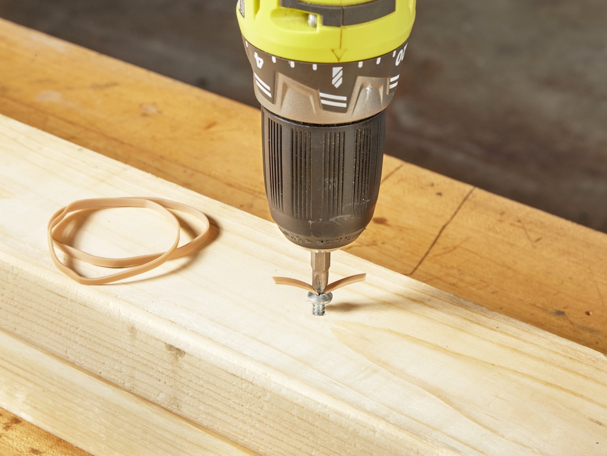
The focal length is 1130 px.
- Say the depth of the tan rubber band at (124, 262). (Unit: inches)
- 17.5 in
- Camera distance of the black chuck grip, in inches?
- 14.9 in
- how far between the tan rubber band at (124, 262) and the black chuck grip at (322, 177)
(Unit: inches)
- 4.2 in
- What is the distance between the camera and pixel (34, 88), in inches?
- 23.3 in
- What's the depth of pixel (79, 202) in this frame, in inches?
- 18.4 in
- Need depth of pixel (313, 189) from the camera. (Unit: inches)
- 15.0 in
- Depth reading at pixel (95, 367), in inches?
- 17.6 in
